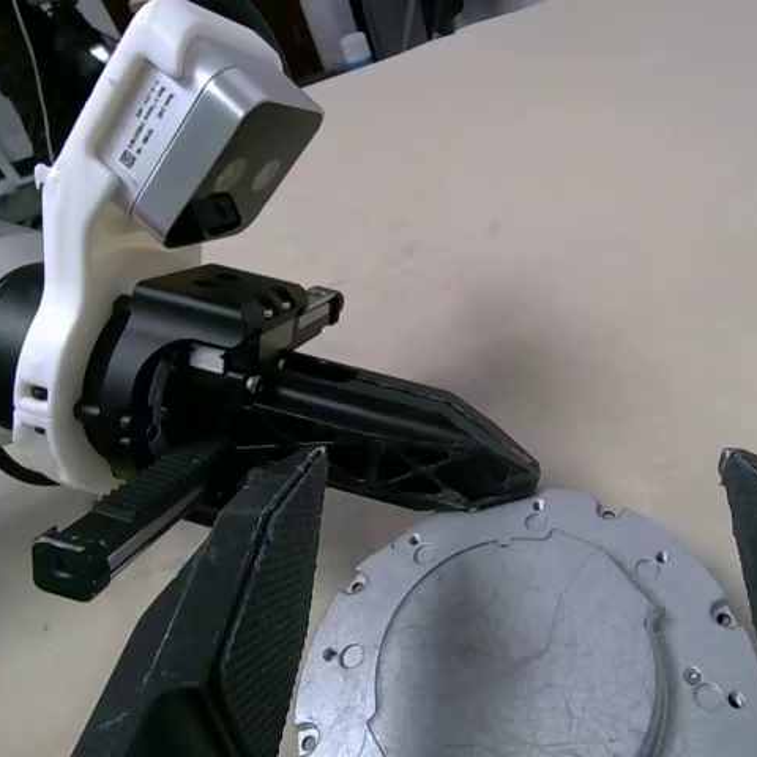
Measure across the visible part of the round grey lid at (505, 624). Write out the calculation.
Actual size: about 8.4 cm
Edges: (320, 624), (737, 624)
Apparent size = 737 - 320 = 417 px
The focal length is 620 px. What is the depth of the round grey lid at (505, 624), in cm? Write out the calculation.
Depth = focal length * actual size / apparent size = 620 * 8.4 / 417 = 12.5 cm
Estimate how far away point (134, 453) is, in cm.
13.8
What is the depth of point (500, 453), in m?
0.14
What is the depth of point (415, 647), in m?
0.12
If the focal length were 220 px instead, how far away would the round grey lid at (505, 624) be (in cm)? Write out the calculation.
Depth = focal length * actual size / apparent size = 220 * 8.4 / 417 = 4.4 cm
